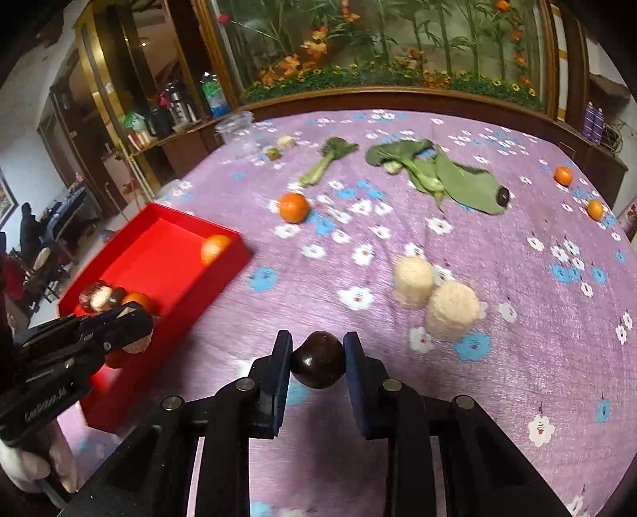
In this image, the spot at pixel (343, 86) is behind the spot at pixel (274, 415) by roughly 90cm.
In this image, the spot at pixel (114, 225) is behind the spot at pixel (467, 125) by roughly 199cm.
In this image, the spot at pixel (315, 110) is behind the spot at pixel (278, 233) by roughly 82cm.
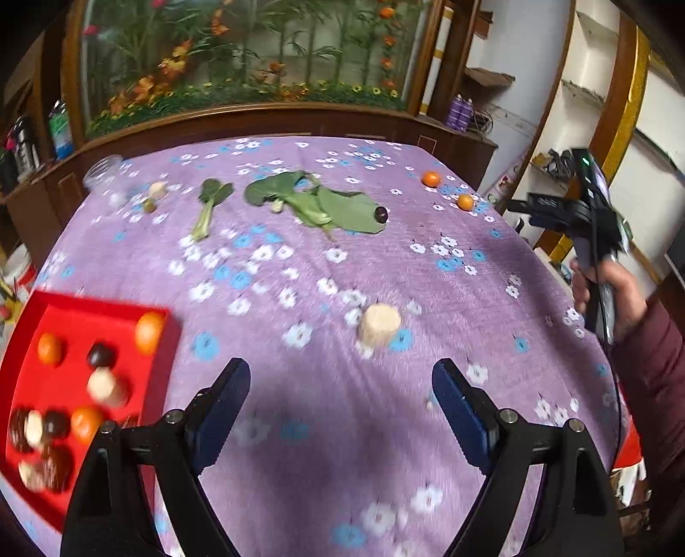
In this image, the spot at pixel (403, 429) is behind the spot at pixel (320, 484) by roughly 4cm.
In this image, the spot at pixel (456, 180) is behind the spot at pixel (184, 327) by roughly 32cm.
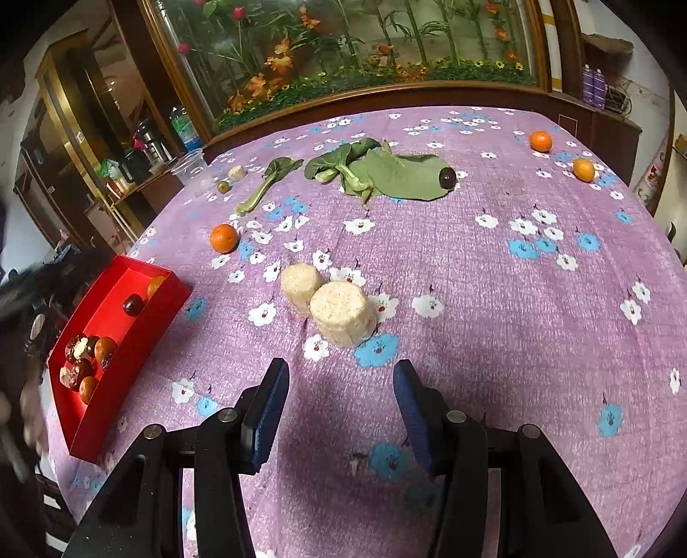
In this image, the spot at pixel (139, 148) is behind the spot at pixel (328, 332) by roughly 100cm.
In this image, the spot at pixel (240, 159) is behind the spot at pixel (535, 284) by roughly 39cm.
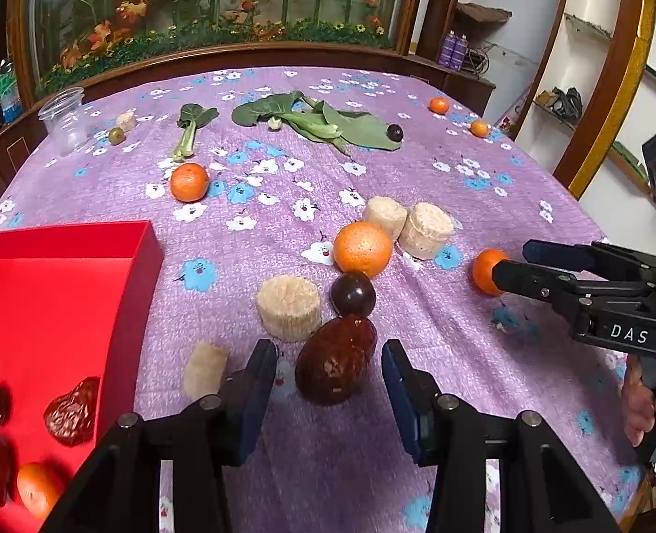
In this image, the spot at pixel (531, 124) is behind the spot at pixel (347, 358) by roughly 88cm.
